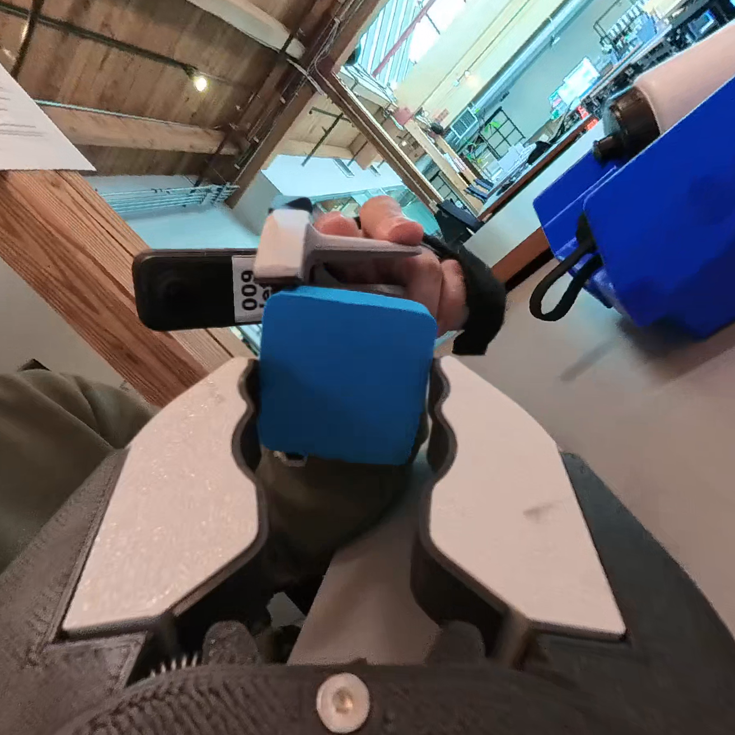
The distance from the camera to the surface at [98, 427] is 40 centimetres.
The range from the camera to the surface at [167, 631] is 6 centimetres.
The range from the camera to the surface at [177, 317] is 25 centimetres.
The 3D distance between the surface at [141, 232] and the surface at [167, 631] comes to 468 centimetres.
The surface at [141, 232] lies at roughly 407 centimetres from the camera.
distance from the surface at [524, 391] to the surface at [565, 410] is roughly 7 centimetres
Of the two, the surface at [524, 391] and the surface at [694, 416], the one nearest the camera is the surface at [694, 416].
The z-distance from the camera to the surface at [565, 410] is 30 centimetres.
